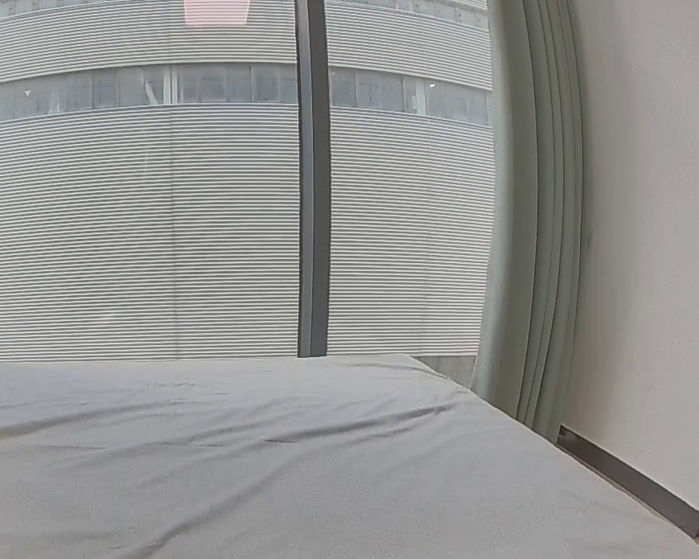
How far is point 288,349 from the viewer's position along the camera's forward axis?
63.95 inches

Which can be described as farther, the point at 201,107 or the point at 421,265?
the point at 421,265

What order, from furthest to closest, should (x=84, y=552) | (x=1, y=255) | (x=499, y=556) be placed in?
(x=1, y=255) → (x=499, y=556) → (x=84, y=552)

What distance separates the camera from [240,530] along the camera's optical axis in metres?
0.494

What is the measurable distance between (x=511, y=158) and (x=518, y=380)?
0.828 m

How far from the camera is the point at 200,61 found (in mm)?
1443

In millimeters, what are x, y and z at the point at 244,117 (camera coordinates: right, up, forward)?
(-360, 615, 1516)

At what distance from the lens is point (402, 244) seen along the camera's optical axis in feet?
5.398

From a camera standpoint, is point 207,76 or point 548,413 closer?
point 207,76

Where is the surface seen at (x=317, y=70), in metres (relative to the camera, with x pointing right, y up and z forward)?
(-0.078, 0.744, 1.471)

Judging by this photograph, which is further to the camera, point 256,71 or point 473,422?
point 256,71

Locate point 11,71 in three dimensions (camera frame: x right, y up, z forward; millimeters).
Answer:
(-1161, 858, 1167)

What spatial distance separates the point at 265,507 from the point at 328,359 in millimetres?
917

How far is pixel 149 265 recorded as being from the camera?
55.70 inches

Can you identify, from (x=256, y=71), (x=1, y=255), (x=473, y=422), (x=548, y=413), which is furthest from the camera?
(x=548, y=413)

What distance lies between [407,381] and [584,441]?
3.407 ft

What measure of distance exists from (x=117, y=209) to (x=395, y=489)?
1.303 m

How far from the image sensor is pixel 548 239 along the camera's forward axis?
5.434 ft

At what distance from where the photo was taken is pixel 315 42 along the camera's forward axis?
4.800 ft

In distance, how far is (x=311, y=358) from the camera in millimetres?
1481

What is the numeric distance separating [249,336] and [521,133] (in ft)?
4.273

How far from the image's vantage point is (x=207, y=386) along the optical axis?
1085 millimetres

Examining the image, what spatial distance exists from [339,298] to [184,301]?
578 millimetres
